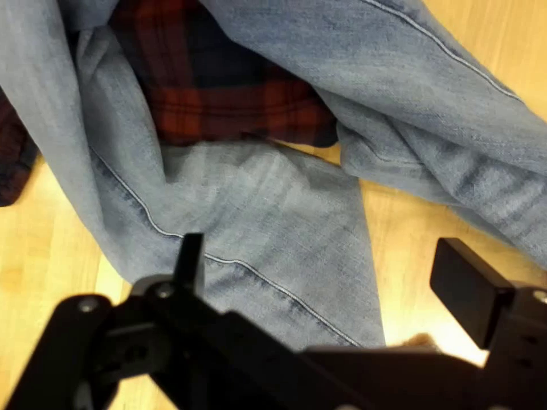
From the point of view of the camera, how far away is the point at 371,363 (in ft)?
0.30

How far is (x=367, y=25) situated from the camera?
246 millimetres

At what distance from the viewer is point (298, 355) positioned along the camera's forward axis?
85mm

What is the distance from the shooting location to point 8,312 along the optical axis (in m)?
0.42

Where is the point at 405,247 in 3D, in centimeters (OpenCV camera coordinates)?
(11.7, 3.8, 37.9)

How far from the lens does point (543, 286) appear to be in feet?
1.23

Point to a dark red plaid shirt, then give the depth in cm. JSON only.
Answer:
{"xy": [220, 109], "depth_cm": 30.3}

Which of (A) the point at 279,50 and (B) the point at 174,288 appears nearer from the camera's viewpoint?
(B) the point at 174,288

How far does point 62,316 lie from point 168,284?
0.03 metres

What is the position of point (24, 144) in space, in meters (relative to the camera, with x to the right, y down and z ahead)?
(-0.242, -0.059, 0.390)

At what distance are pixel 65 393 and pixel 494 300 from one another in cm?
11.7

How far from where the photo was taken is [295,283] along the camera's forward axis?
37.1 centimetres

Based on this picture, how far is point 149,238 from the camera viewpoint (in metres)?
0.37

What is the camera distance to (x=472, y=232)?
1.230 feet

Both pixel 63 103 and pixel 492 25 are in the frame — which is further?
pixel 492 25

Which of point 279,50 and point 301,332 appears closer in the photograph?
point 279,50

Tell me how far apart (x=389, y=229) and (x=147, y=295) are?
303mm

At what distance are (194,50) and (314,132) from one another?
102 millimetres
